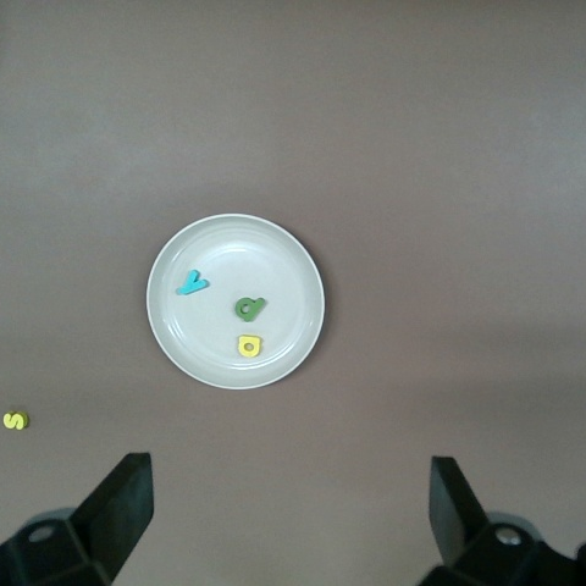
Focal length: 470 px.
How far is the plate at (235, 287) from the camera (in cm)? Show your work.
True span ≈ 19.7 cm
Edge pixels: (147, 301), (324, 301)
Span in pixels = 324 − 147 = 177 px
Depth = focal length × true span / span in pixels = 470 × 19.7 / 177 = 52.3 cm
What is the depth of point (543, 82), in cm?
50.8
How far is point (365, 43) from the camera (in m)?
0.50
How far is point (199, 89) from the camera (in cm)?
51.3
